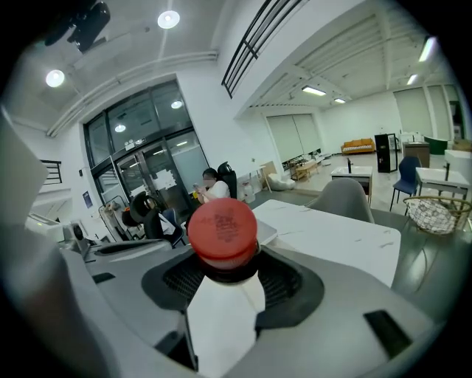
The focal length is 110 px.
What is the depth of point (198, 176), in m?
3.057
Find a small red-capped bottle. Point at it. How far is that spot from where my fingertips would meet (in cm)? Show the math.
Where the fingertips would meet: at (226, 243), depth ≈ 10.7 cm
Small red-capped bottle: at (223, 231), depth ≈ 6.7 cm
Forward = object depth − fingertip depth = 6.7 − 10.7 = -4.0 cm
Right of the fingertips ≈ 0.0 cm
Down from the fingertips ≈ -2.8 cm
Straight-line distance = √(forward² + right² + down²) = √((-4.0)² + 0.0² + (-2.8)²) = 4.9 cm
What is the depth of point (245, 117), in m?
3.014
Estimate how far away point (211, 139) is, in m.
2.794
